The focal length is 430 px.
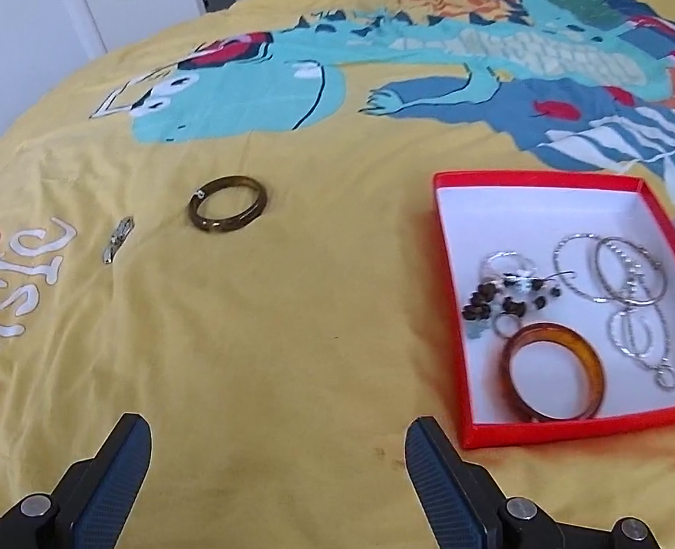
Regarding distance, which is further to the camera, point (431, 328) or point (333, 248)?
point (333, 248)

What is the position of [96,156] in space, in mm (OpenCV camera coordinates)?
(-331, -174, 514)

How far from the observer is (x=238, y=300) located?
1.030 feet

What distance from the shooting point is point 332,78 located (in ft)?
1.834

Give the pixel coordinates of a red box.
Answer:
[475, 374]

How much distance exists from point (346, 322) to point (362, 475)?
107mm

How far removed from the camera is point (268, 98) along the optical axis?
1.773ft

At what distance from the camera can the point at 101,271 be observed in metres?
0.359

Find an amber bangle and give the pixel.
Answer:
(553, 371)

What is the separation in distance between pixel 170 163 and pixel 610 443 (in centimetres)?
49.5

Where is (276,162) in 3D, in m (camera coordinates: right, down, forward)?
(-0.061, -0.116, 0.426)

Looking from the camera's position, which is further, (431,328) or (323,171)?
(323,171)

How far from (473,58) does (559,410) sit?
0.528 meters

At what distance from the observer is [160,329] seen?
0.302 metres

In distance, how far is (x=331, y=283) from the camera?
0.317m

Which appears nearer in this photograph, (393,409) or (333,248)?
(393,409)

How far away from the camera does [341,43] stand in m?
0.661

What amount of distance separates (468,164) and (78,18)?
7.996 feet

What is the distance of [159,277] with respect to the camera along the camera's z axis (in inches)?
13.42
